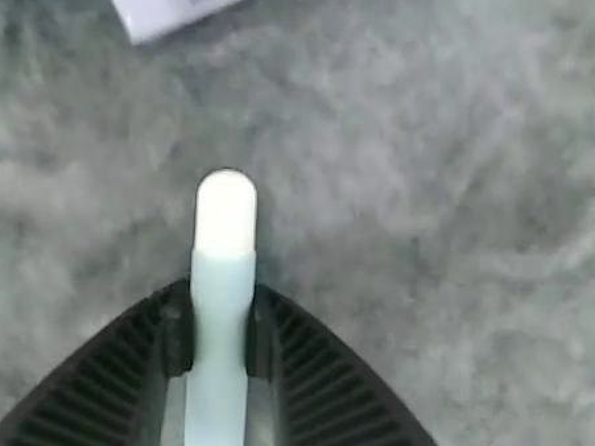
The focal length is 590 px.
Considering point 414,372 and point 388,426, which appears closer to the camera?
point 388,426

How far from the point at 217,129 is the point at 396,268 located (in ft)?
0.144

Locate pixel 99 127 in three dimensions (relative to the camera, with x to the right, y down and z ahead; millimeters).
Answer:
(-37, -18, 108)

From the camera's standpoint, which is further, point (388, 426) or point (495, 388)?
point (495, 388)

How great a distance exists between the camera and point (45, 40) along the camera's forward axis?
104 millimetres

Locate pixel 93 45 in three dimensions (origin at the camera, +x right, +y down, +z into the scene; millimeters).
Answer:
(-37, -32, 104)

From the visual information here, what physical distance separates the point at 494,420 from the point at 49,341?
93 millimetres

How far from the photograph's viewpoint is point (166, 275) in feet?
0.384

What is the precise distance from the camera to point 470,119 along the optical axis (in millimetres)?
111

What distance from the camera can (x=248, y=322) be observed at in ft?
0.392

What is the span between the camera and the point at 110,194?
11.2cm

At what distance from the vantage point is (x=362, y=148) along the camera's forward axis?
4.38 inches

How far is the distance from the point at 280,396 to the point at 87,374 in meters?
0.033

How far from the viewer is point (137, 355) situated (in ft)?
0.346

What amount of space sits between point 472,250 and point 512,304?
0.046 feet

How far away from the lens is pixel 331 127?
0.110 meters

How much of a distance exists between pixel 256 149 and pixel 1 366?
6.9 cm

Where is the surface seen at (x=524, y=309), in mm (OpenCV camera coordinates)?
(45, 17, 121)

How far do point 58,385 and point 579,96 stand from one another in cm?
10.3

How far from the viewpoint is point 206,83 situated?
4.21 inches
